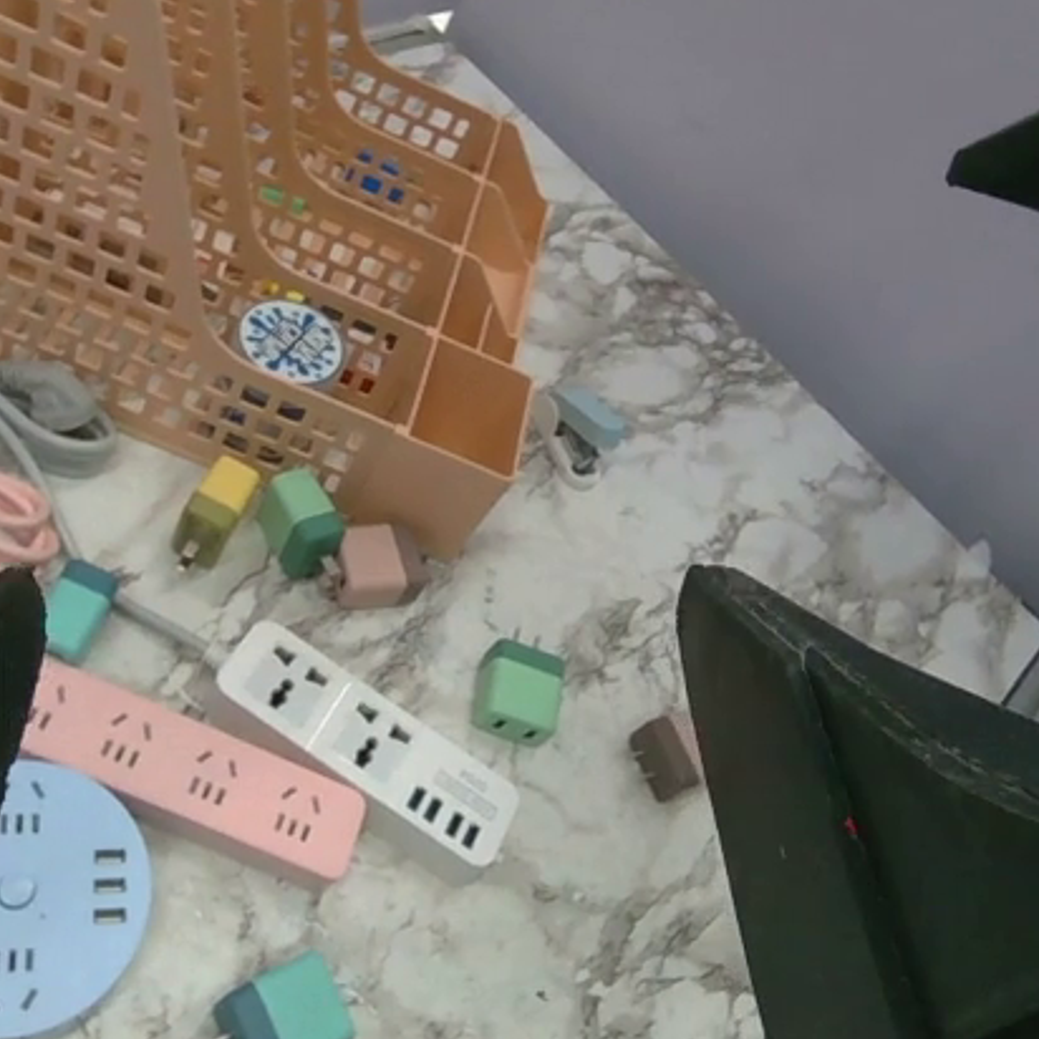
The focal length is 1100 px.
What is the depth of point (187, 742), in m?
0.497
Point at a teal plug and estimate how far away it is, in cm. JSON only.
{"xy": [79, 598], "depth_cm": 50.7}
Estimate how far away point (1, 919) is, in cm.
42.7
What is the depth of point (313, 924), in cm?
49.8
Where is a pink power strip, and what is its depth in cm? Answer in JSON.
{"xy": [273, 813], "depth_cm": 49.3}
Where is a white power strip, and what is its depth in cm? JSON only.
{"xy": [296, 704], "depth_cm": 52.5}
